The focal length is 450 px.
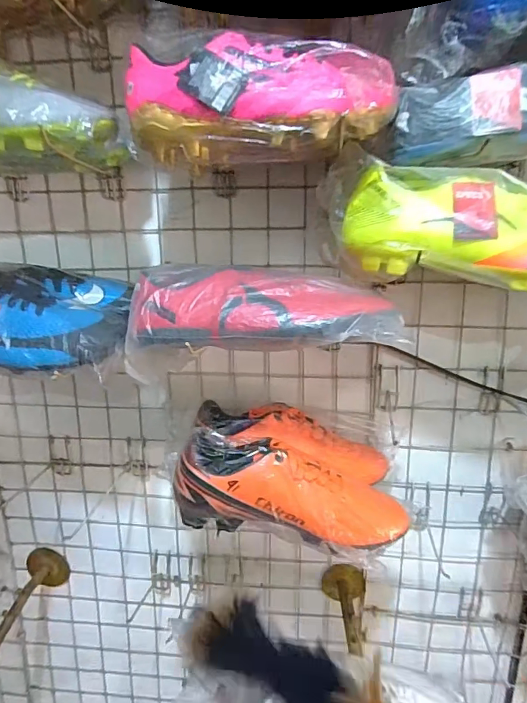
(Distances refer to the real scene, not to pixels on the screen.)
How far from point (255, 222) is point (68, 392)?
38.3cm

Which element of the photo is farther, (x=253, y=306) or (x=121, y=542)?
(x=121, y=542)

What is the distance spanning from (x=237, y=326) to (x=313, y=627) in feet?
1.922

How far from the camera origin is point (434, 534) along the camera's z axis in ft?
2.253

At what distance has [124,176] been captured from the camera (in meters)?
0.599

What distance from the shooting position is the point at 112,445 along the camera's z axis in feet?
2.299

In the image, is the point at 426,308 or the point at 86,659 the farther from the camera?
the point at 86,659

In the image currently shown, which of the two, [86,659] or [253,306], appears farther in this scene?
[86,659]

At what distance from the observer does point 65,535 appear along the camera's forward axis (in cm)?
75.2

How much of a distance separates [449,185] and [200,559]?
25.87 inches

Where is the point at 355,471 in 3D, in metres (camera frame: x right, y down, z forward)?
(0.118, 0.155, 0.579)

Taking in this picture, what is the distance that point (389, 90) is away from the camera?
0.380m

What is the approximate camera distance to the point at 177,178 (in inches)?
23.48

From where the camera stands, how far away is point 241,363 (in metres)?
0.653

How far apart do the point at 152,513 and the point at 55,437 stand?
0.197 m

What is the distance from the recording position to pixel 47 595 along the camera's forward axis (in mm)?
790

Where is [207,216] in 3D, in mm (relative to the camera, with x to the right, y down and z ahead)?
(-76, -182, 607)

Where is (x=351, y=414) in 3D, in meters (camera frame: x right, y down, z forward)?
(0.128, 0.093, 0.656)

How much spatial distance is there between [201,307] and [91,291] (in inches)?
7.06

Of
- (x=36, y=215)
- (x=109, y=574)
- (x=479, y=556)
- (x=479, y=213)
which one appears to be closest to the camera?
(x=479, y=213)

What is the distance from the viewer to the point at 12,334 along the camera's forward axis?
46.7 centimetres

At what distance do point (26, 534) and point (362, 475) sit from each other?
1.906 ft

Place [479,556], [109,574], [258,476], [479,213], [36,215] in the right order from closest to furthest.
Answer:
1. [479,213]
2. [258,476]
3. [36,215]
4. [479,556]
5. [109,574]
